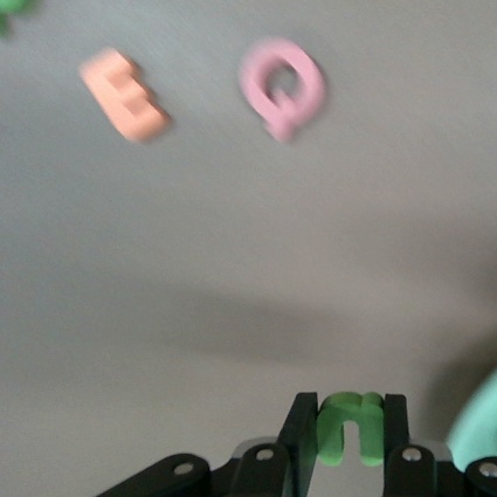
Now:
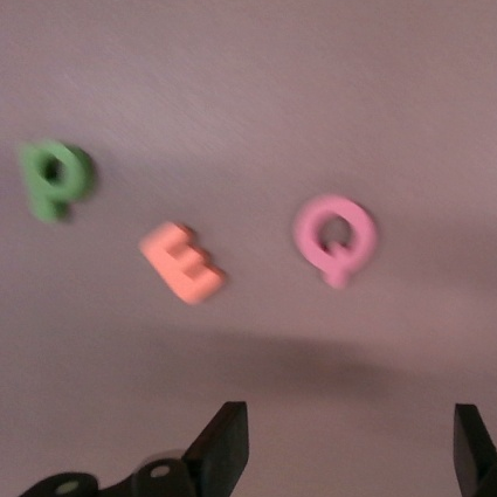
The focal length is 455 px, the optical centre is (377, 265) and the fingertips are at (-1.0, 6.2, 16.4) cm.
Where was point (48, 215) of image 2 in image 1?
out of view
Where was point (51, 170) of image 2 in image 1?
out of view
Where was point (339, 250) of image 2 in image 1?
[285, 101]
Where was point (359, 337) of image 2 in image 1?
[299, 196]
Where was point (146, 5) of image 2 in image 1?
out of view
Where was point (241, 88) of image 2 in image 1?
out of view
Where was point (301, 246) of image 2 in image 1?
[246, 91]
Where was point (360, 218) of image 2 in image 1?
[307, 67]
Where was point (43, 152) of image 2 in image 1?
out of view
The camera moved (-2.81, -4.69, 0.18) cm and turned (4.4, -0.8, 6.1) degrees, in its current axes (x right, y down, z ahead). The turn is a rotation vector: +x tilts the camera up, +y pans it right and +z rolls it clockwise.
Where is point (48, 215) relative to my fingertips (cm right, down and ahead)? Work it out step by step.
Match in image 1: out of view, so can't triangulate
Estimated depth ≈ 19.6 cm
Right of the camera ≈ -14.4 cm
Down from the camera ≈ -2.2 cm
Offset = (right, down, depth) - fingertips = (-14.4, -2.2, 19.6) - (-1.0, 6.2, 16.4) = (-13.4, -8.4, 3.2) cm
Between the fingers? no
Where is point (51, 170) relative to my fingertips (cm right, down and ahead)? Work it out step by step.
Match in image 1: out of view, so can't triangulate
Estimated depth ≈ 19.7 cm
Right of the camera ≈ -14.3 cm
Down from the camera ≈ -4.2 cm
Offset = (right, down, depth) - fingertips = (-14.3, -4.2, 19.7) - (-1.0, 6.2, 16.4) = (-13.3, -10.4, 3.3) cm
Between the fingers? no
